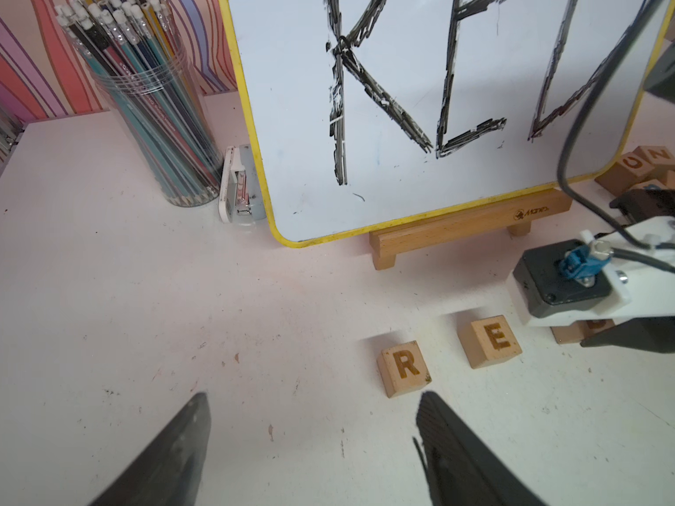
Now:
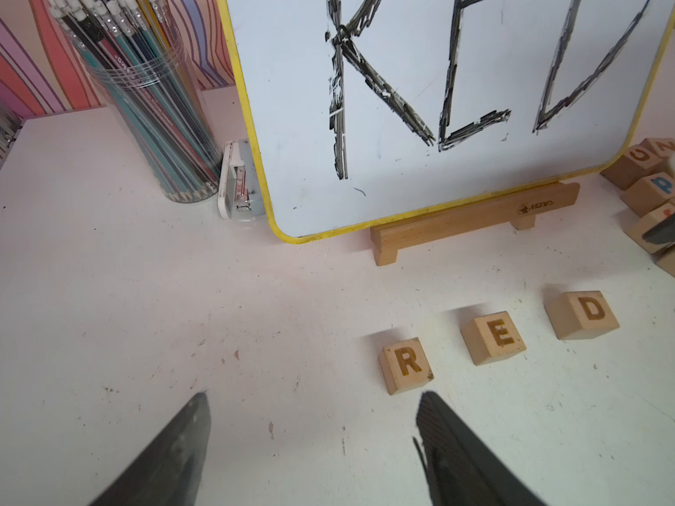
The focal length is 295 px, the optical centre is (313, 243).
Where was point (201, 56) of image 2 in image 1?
[202, 62]
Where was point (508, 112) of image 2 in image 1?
[504, 121]
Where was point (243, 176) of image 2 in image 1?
[243, 181]
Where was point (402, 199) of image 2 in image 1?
[401, 205]
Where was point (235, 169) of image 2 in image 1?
[236, 174]
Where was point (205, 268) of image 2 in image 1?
[206, 271]
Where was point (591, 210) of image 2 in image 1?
[586, 216]
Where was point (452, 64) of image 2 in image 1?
[449, 74]
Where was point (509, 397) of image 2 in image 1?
[505, 399]
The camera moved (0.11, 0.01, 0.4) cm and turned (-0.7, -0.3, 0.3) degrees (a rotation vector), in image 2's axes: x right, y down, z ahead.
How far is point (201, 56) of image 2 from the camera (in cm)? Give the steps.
In image 1: (202, 62)
Lens distortion: small, but non-square pixels can throw off triangulation
Estimated depth ≈ 46.9 cm
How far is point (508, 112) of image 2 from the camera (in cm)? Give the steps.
In image 1: (504, 121)
Lens distortion: small, but non-square pixels can throw off triangulation
Estimated depth ≈ 23.7 cm
